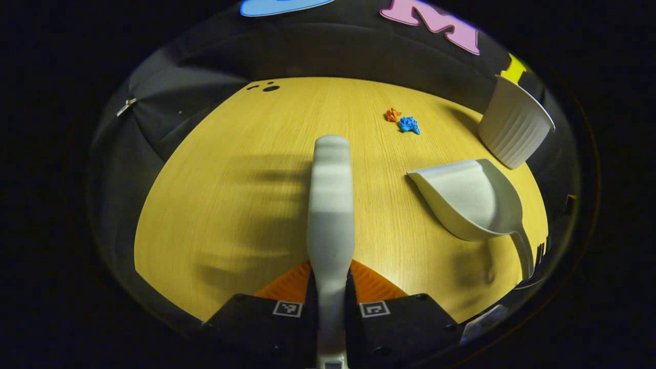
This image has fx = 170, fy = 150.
- farther from lens, the surface at (355, 178) or the surface at (327, 88): surface at (327, 88)
- the small grey broom located at (330, 204) z-depth (mm): 121
- 3D distance between the small grey broom located at (330, 204) and the surface at (240, 96) (mm): 513
- depth reading for the surface at (451, 105) (mm): 416
- the surface at (363, 268) distance to camera (mm): 117
